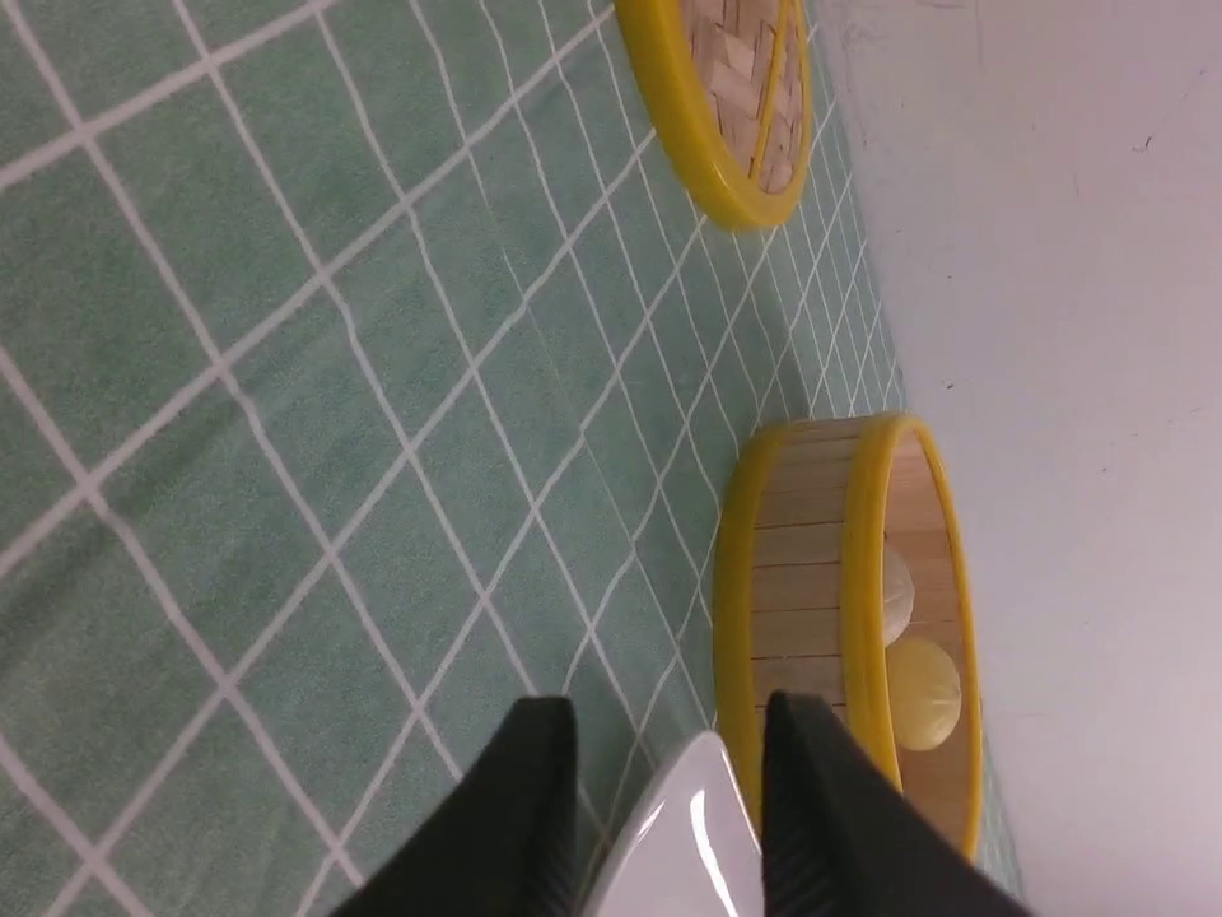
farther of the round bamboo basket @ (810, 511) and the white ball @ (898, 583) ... The white ball
